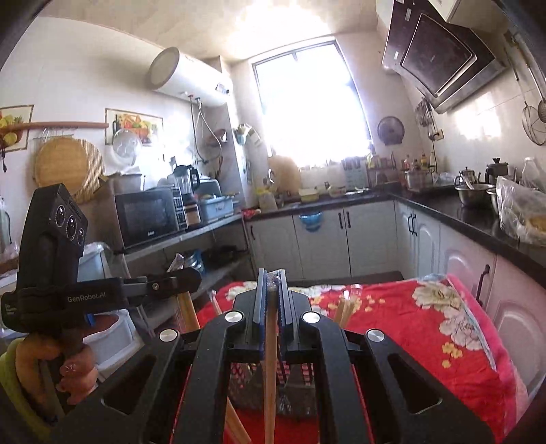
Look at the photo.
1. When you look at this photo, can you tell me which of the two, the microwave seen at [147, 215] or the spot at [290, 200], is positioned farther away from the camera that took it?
The spot at [290, 200] is more distant.
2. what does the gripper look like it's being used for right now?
It looks like it's handling wooden sticks over a dark slotted holder on the table.
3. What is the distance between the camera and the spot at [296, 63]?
Roughly 2.01 m.
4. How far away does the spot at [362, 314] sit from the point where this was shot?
The camera is 0.44 m from the spot at [362, 314].
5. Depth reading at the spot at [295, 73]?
Its depth is about 2.04 m.
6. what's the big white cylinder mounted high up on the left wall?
It looks like a water heater tank.
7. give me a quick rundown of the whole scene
It's a kitchen with white cabinets, dark countertops and a bright tall window at the back. A black gripper held by a hand is in the foreground, over a table with a red floral cloth and a dark slotted holder with wooden sticks. Shelving with appliances is on the left, and pans and utensils hang on the walls.
